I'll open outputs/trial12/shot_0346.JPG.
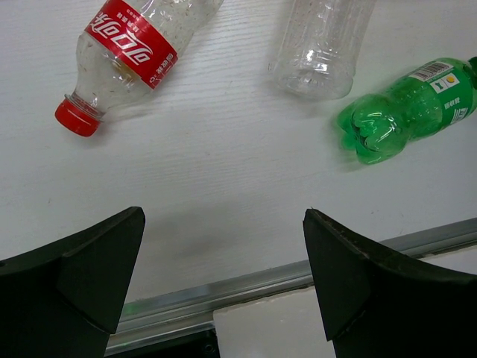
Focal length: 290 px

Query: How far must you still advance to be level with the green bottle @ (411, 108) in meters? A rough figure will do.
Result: 0.12 meters
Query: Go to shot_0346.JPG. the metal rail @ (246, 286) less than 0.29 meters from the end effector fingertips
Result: Yes
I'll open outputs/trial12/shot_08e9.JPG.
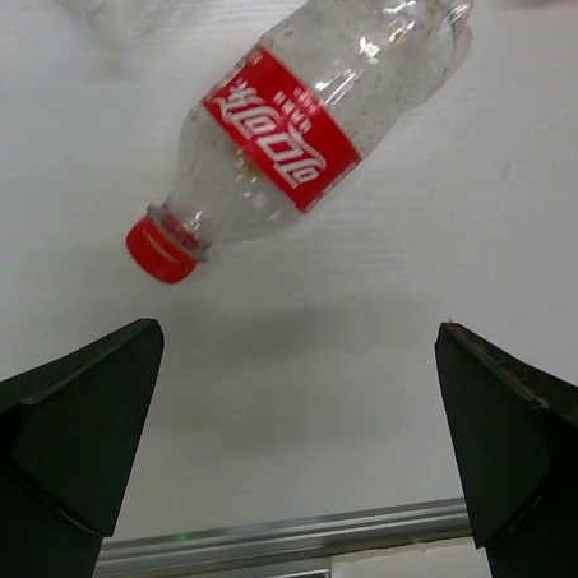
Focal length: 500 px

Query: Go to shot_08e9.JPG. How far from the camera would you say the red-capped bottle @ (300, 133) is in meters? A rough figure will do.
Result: 0.17 meters
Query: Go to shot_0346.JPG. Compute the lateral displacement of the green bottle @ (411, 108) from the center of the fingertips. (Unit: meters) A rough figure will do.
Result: Right: 0.15 meters
